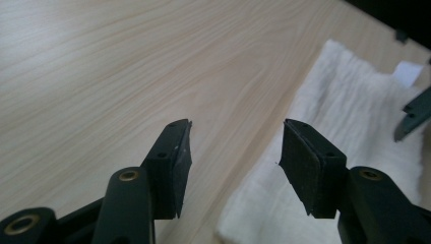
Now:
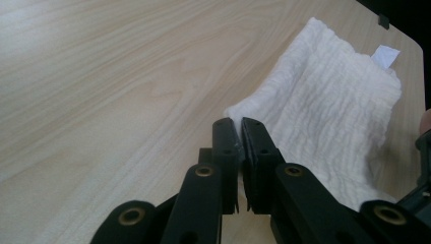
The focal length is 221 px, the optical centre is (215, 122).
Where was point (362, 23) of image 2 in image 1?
[378, 40]
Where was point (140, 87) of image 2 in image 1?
[154, 125]
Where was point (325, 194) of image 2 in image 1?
on the gripper
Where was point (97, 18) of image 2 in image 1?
[112, 56]
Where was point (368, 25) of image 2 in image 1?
[384, 42]
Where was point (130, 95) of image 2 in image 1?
[145, 133]
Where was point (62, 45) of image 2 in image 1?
[80, 86]
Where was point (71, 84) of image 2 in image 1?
[88, 126]
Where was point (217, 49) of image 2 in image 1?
[229, 79]
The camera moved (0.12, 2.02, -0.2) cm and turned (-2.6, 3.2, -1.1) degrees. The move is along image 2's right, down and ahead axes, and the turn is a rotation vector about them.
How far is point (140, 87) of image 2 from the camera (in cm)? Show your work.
In image 1: (154, 125)
Lens distortion: small
Without the rotation = (154, 125) rotated by (2.6, -3.2, 1.1) degrees = (141, 114)
Disparity in y = 114 − 87 = 27 px
Pixels from centre = 114 − 122 = -8 px
Depth = (focal length × move down − pixels from centre × move ahead) ÷ disparity = (221 × 2.02 − (-8) × (-0.2)) ÷ 27 = (446.42 − 1.6) ÷ 27 = 444.82 ÷ 27 = 16.5 cm
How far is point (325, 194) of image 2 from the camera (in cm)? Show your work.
In image 1: it moves with the camera, so can't triangulate
Depth ≈ 5.9 cm
